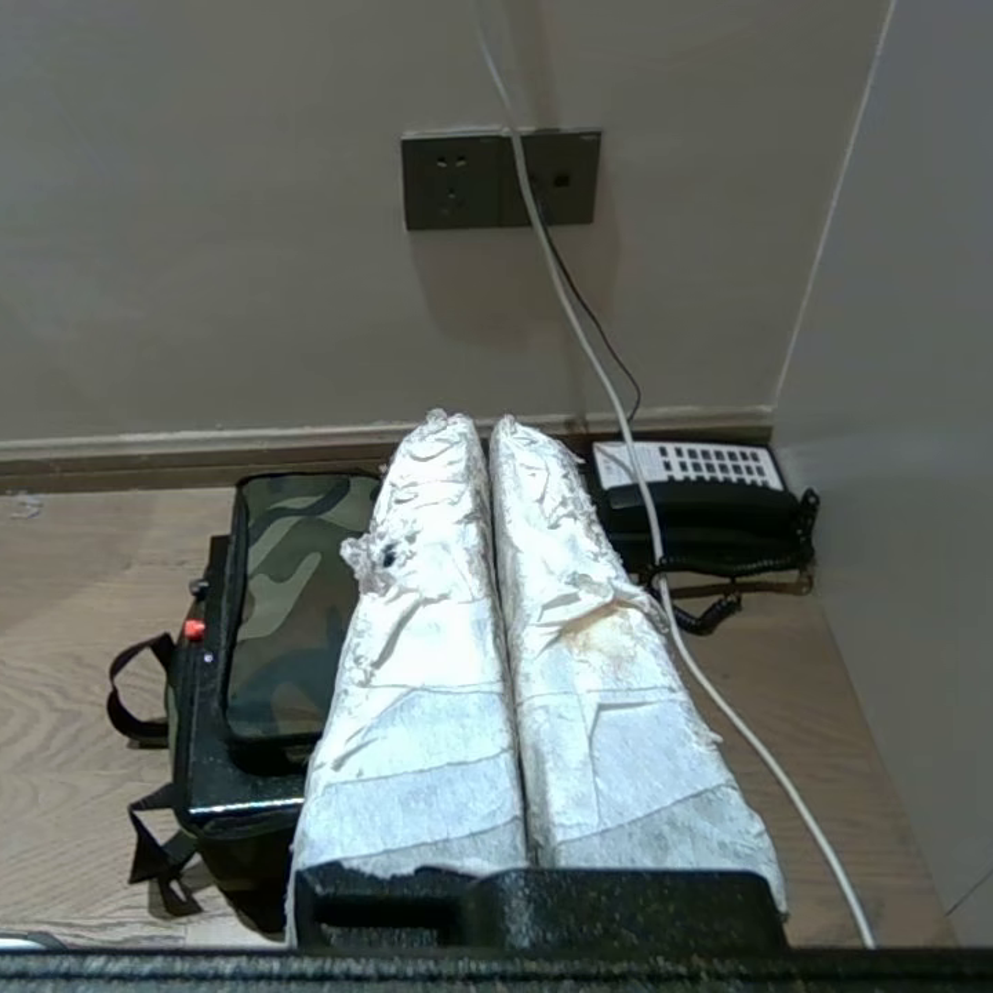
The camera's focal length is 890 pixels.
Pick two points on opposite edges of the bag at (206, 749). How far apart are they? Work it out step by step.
Physical size: about 38.4 cm
Opposite edges: (170, 912), (269, 476)
Size in the image = sqrt((269 - 170)^2 + (912 - 476)^2) = 447 px
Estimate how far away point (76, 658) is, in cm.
91.1
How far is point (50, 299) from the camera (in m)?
0.899
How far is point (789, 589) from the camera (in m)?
0.921
